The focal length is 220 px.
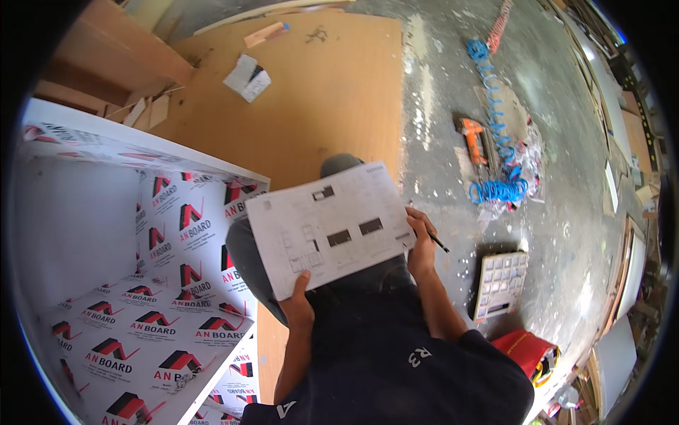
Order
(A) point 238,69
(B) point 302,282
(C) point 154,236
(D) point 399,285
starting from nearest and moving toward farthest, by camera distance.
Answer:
(B) point 302,282
(D) point 399,285
(A) point 238,69
(C) point 154,236

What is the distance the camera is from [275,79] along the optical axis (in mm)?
671

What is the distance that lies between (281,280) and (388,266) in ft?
0.725

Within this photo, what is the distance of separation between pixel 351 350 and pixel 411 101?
0.860 meters

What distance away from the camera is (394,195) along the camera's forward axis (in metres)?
0.454

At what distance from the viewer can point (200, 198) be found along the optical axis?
0.656 m

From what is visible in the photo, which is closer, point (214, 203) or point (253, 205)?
point (253, 205)

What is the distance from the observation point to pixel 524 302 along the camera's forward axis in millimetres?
778

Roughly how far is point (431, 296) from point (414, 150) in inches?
22.24

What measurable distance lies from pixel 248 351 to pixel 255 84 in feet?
3.281

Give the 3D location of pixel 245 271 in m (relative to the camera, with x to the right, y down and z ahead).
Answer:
(-0.243, 0.119, 0.509)

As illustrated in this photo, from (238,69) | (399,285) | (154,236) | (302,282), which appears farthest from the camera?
(154,236)

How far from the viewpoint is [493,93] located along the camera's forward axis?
718 millimetres

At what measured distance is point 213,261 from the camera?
2.210 feet

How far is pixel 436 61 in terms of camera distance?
0.715 m

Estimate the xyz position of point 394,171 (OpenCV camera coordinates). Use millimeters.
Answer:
(181, -181, 714)

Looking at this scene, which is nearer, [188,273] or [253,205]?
[253,205]

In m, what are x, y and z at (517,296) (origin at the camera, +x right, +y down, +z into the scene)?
(0.821, 0.333, 0.727)

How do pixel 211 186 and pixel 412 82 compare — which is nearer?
pixel 211 186

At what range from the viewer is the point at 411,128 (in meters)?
0.754

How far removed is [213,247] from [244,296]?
204 mm

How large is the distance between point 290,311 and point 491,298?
0.826m

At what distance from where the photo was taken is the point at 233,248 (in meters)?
0.544
